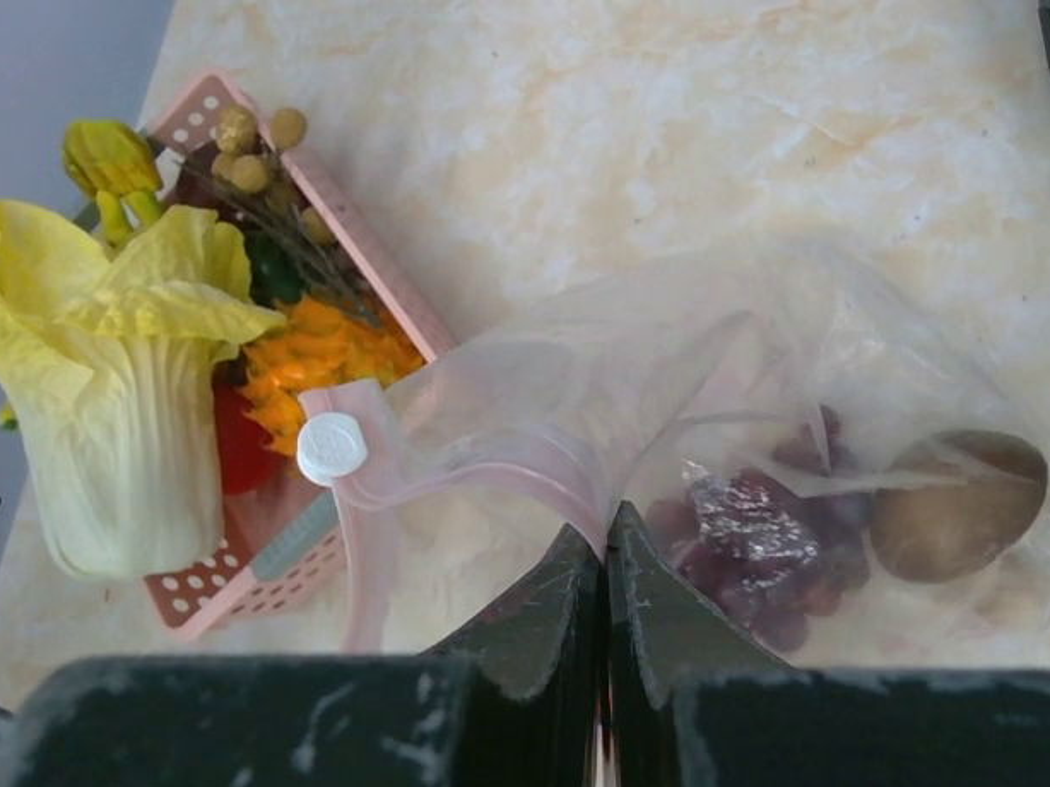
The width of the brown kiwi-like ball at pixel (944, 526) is 2.6 in.
